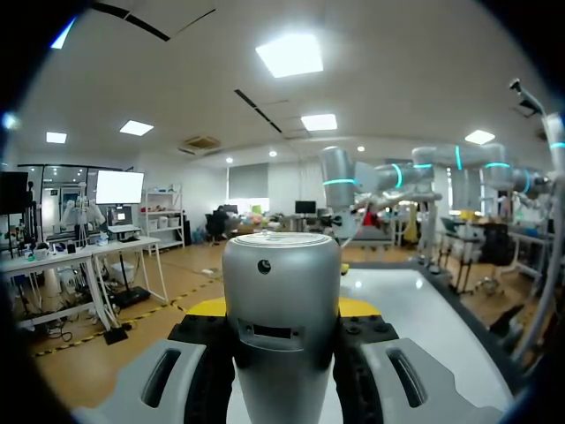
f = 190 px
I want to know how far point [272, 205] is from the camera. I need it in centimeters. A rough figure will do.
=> 537
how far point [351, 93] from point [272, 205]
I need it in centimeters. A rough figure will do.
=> 380
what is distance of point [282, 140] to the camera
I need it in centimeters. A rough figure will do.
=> 404
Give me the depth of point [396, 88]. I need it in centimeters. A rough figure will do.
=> 175
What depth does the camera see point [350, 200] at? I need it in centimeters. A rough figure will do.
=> 55
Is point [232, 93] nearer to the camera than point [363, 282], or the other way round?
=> point [363, 282]
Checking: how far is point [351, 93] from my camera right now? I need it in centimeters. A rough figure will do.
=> 210
